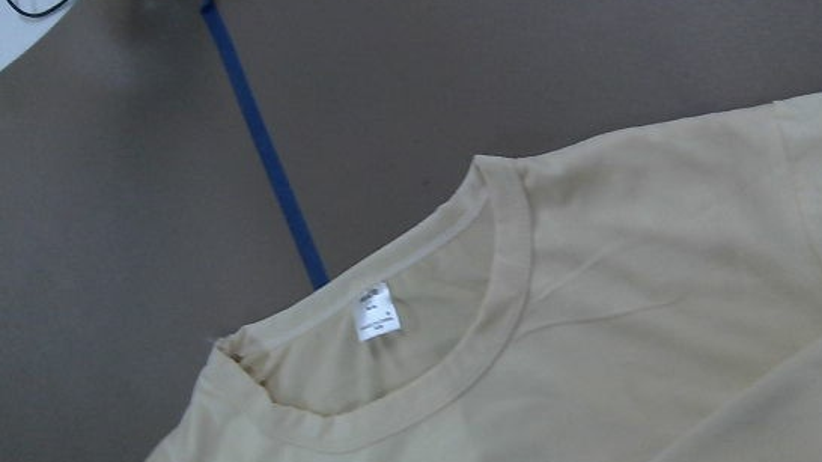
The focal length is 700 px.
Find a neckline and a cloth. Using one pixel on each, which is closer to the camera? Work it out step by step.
Neckline: at (493, 179), depth ≈ 35.6 cm
Cloth: at (667, 379), depth ≈ 31.0 cm
Depths: 31.0 < 35.6
Closer to the camera: cloth
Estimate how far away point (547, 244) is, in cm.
33.9
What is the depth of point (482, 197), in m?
0.357
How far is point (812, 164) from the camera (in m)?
0.298
